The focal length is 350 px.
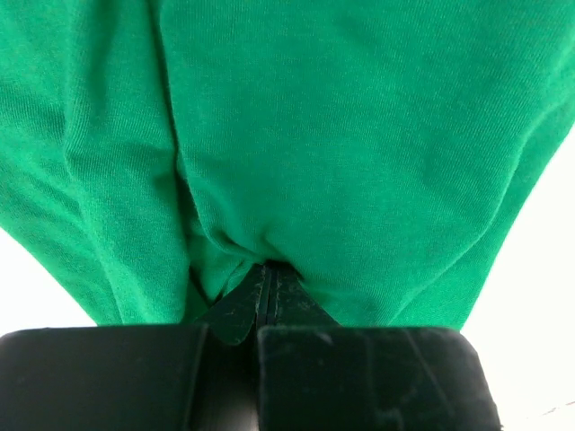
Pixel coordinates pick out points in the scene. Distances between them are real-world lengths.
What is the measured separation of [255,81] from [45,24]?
0.199 feet

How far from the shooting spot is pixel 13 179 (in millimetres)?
127

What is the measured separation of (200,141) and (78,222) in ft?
0.208

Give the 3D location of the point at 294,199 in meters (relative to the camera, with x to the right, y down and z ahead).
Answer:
(0.001, -0.007, 0.122)

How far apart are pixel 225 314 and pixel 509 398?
23.7 centimetres

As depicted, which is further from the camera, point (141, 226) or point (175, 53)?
point (141, 226)

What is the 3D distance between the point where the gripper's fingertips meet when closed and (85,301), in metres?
0.088

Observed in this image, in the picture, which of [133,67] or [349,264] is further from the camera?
[349,264]

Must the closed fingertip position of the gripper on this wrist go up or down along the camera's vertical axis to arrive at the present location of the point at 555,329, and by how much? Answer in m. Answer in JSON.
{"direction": "down", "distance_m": 0.040}

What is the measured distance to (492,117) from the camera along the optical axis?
104mm

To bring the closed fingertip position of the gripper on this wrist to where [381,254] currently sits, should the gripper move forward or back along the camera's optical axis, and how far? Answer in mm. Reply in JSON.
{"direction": "back", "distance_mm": 23}

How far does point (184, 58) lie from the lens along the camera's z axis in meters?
0.104

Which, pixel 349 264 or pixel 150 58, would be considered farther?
pixel 349 264

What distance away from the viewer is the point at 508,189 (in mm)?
125

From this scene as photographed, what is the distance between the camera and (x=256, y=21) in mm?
97

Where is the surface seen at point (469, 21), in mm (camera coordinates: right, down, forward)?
(48, -53, 93)

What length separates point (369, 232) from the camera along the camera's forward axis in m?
0.123

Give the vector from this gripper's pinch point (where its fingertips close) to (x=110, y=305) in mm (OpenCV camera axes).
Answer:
(-76, 22, 9)

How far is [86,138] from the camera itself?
0.110 m

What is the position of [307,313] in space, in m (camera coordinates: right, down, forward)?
(0.004, 0.022, 0.082)

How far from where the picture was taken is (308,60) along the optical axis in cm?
10.2

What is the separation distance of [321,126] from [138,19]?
0.061 metres

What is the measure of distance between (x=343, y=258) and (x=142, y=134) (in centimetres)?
8.0

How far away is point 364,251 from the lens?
0.126 m

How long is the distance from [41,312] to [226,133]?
5.74 inches
